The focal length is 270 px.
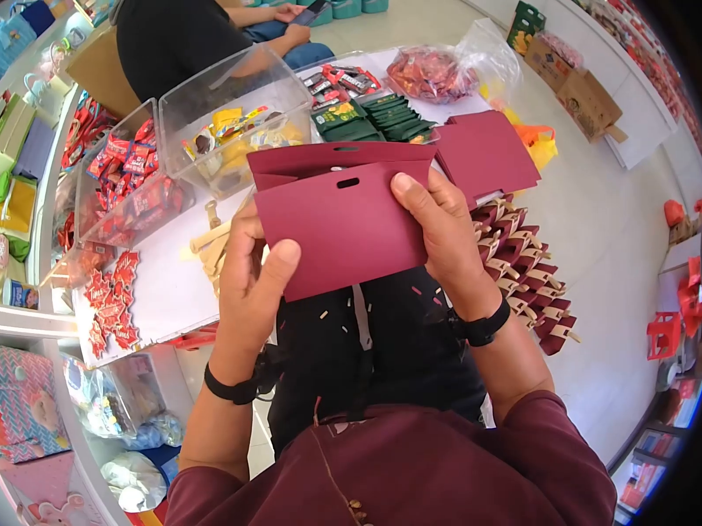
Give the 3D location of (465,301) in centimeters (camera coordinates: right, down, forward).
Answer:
(12.2, 4.0, 26.7)

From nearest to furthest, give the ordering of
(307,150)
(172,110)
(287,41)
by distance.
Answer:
(307,150) → (172,110) → (287,41)

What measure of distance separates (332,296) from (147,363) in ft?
2.440

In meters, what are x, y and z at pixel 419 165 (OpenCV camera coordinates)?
(0.062, -0.085, 0.223)

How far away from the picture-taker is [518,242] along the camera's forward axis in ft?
2.753

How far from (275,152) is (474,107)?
0.555m

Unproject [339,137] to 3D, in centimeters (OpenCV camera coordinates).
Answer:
(-1.3, -21.1, 42.0)

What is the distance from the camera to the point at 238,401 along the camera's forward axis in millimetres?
252

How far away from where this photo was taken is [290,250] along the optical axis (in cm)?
21.3

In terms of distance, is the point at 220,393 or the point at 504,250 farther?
the point at 504,250

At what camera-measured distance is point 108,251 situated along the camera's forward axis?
42.5 cm

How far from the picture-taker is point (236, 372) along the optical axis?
23.7 cm

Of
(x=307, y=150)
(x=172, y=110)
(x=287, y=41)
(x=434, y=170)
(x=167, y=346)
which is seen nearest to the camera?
(x=307, y=150)

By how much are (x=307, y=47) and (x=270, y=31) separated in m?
0.218

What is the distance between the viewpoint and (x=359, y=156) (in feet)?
0.684

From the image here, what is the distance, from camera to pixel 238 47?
1.247ft

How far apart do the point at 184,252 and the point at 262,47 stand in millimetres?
451

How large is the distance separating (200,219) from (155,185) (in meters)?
0.118

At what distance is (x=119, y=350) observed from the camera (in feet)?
1.332

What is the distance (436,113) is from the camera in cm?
50.8

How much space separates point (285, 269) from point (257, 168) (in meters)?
0.086

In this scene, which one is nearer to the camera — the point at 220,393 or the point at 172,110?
the point at 220,393
